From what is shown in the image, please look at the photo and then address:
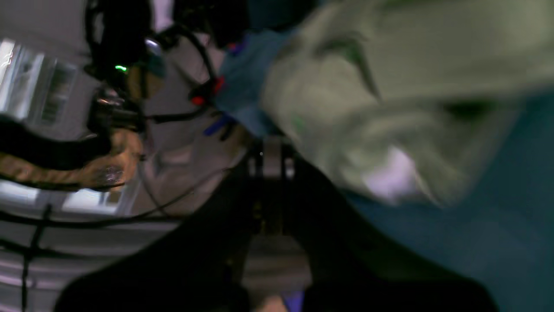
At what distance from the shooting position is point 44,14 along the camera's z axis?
114.8 centimetres

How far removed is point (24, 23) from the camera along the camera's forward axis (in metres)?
1.14

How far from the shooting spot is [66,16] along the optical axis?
1.18 metres

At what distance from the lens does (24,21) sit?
3.716ft

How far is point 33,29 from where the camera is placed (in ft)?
3.81

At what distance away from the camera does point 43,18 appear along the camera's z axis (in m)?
1.15
